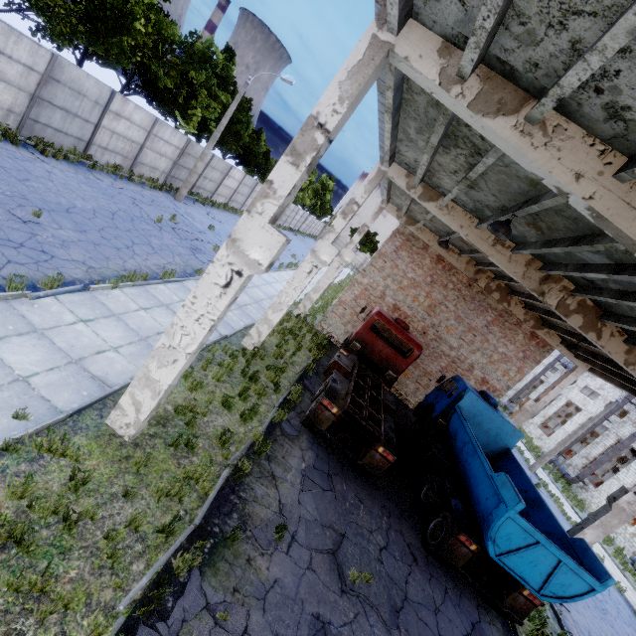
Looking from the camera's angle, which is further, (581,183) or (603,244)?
(603,244)

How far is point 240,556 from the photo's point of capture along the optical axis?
18.7ft

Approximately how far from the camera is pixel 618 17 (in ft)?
8.41

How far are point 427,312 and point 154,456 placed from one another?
15227 millimetres

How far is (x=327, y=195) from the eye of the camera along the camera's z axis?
202 ft

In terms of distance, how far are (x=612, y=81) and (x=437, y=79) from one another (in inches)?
70.5

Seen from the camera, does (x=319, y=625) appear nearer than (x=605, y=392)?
Yes

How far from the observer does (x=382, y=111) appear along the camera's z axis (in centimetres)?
716

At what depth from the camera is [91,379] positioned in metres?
6.58

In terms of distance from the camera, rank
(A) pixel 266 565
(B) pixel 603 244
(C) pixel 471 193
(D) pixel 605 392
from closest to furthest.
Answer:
(B) pixel 603 244
(A) pixel 266 565
(C) pixel 471 193
(D) pixel 605 392

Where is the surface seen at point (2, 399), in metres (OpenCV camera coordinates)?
(-5.16, 1.34, 5.20)

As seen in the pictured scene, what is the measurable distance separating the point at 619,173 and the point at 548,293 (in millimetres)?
6820

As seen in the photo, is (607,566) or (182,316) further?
(607,566)

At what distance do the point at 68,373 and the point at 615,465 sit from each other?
228 feet

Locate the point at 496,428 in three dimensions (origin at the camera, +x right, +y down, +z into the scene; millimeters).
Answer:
(7279, 4522, 12977)

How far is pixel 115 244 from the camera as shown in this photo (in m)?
11.5

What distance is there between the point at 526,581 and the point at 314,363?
933cm

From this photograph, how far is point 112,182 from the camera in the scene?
16266mm

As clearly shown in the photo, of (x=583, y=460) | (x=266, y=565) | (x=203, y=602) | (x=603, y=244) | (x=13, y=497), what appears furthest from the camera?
(x=583, y=460)

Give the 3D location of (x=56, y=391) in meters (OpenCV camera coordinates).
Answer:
(-4.86, 1.35, 5.90)

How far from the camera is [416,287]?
1770cm

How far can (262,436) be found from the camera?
796 centimetres

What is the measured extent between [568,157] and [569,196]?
1.54 feet
